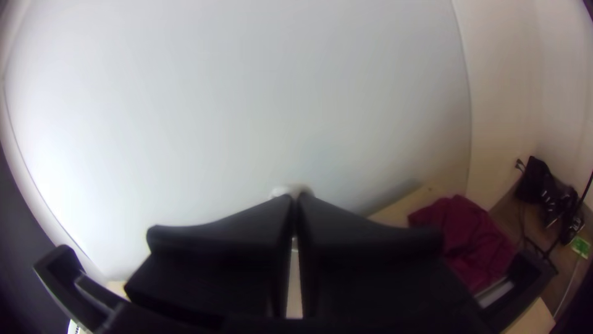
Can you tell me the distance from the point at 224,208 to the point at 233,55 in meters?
0.363

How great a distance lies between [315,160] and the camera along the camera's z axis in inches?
19.01

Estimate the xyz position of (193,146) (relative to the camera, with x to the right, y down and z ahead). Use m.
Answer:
(-0.228, 0.011, 0.429)

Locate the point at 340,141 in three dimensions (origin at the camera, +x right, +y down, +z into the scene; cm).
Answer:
(9.8, 0.1, 47.5)

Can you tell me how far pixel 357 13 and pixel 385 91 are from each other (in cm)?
18.6

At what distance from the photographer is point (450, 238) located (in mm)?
255

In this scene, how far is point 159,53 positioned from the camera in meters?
0.342

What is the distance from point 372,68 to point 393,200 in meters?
0.389

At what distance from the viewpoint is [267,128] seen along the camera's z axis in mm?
438

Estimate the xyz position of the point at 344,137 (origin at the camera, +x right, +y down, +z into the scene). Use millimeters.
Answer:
(107, -9, 473)

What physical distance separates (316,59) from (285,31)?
0.275 ft

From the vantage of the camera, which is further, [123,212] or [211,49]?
[123,212]

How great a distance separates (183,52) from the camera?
0.352m

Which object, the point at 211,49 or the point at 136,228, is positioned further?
the point at 136,228

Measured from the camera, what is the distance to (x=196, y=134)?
0.420 meters

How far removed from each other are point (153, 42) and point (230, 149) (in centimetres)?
29.2

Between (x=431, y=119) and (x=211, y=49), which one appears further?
(x=431, y=119)

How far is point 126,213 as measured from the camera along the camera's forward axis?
0.471 metres

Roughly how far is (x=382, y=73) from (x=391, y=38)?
8.6 centimetres

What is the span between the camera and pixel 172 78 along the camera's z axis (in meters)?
0.367

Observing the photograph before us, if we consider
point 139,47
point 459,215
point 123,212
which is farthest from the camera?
point 123,212

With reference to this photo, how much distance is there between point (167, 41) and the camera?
33.6 cm

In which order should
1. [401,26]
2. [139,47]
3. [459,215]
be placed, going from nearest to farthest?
[459,215] → [139,47] → [401,26]
